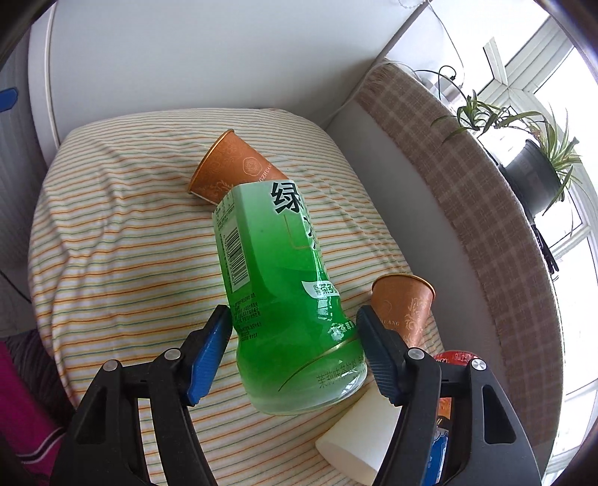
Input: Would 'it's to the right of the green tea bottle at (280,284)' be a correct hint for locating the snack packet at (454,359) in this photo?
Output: Yes.
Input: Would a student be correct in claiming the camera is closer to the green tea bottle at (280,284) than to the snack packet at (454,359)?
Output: Yes.
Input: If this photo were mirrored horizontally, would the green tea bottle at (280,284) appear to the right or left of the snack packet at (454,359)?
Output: Right.
